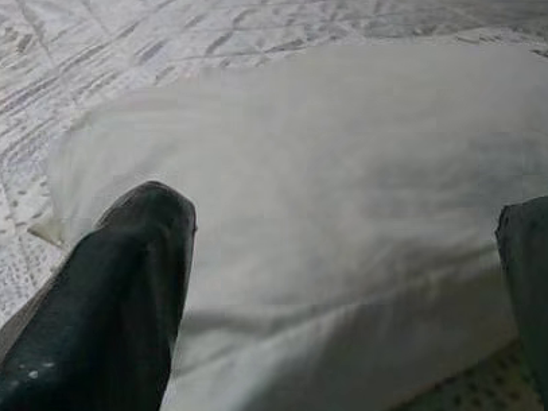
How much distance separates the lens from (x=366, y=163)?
316mm

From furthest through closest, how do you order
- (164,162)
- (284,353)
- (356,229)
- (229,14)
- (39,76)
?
(229,14) > (39,76) > (164,162) > (356,229) > (284,353)

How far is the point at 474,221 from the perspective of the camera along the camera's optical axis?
1.020 feet

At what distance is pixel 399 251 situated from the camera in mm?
277

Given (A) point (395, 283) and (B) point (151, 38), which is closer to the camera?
(A) point (395, 283)

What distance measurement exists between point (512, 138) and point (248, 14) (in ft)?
2.212

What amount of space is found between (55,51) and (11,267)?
42.3 cm

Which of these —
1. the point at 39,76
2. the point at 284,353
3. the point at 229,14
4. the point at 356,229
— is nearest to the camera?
the point at 284,353

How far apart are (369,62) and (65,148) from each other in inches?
9.58

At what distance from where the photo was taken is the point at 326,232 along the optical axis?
0.911 feet

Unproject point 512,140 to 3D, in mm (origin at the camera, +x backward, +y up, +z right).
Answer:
(-355, 43, 160)

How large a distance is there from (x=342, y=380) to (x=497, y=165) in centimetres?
17.6

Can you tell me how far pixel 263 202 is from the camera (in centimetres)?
29.3

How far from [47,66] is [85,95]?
0.318 ft

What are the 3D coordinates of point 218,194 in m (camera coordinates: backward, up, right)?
(-0.302, 0.006, -0.030)

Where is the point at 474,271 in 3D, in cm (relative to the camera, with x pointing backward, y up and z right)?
(-29.5, -3.6, 11.0)

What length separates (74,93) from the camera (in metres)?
0.682

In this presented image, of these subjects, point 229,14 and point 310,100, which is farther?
point 229,14

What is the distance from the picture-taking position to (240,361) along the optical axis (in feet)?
0.785

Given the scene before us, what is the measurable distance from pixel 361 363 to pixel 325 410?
0.027 metres

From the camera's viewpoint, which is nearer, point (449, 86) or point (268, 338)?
point (268, 338)

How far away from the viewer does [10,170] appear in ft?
1.810

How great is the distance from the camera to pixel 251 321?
24.7 centimetres
